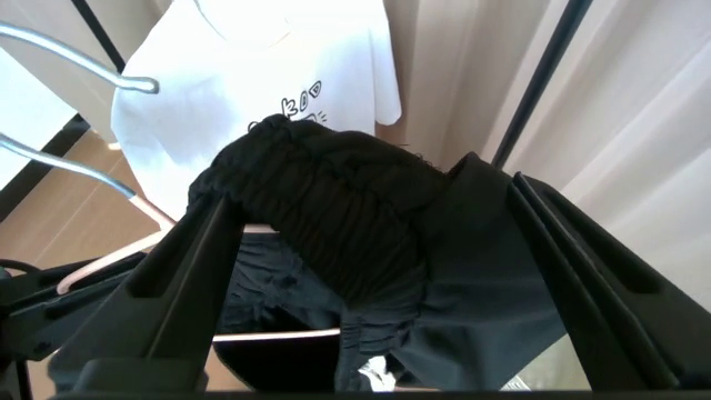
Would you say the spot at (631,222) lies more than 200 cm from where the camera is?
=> no
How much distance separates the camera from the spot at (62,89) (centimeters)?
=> 124.7
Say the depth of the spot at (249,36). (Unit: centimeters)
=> 47.3
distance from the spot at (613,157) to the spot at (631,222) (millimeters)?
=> 281
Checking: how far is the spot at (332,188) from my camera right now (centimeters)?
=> 12.8
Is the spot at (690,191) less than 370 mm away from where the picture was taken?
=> no
